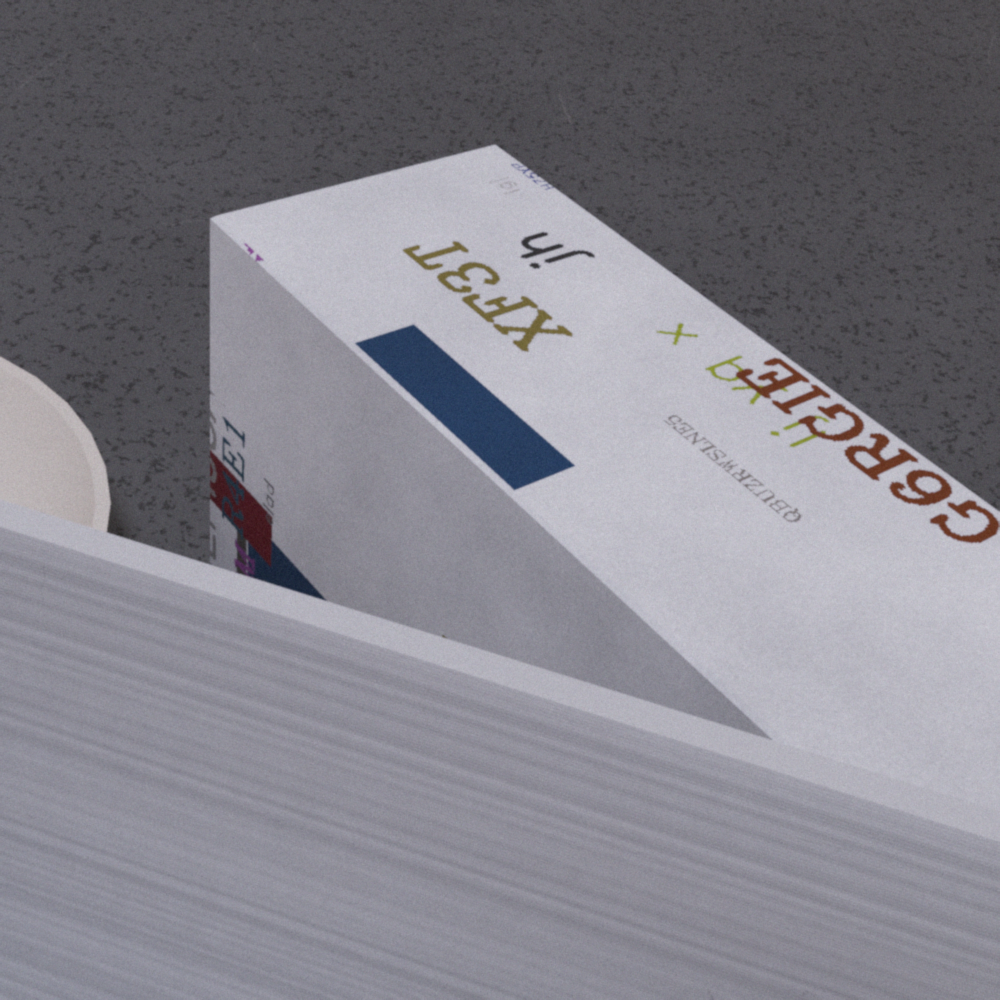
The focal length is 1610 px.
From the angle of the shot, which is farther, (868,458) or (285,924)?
(868,458)

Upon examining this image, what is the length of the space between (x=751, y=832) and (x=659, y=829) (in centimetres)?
1.1

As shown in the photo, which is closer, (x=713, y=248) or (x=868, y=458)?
(x=868, y=458)

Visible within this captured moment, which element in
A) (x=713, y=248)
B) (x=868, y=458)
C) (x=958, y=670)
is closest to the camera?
(x=958, y=670)

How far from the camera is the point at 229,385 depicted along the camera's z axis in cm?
31.3

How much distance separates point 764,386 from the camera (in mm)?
274

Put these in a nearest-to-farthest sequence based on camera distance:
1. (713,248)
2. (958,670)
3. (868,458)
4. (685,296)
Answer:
(958,670)
(868,458)
(685,296)
(713,248)

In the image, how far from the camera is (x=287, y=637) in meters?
0.196

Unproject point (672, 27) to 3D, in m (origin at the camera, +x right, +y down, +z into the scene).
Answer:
(0.069, -0.189, 0.644)

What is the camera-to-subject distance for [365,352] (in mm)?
268

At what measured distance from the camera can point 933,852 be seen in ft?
0.603

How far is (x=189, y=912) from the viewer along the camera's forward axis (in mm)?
238

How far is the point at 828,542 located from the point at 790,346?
9.38 inches

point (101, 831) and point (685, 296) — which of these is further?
point (685, 296)

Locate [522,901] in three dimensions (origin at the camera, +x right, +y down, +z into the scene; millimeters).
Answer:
(3, 53, 212)

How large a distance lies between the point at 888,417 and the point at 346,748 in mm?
284

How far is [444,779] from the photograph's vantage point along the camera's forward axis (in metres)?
0.202

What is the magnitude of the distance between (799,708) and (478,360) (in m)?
0.087

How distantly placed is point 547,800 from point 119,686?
59 millimetres

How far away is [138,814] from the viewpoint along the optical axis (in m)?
0.227

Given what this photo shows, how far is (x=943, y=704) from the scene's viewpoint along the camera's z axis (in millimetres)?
220

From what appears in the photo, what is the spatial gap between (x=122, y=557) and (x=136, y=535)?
0.184 metres

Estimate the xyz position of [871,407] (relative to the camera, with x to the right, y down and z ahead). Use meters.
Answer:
(0.105, -0.026, 0.454)
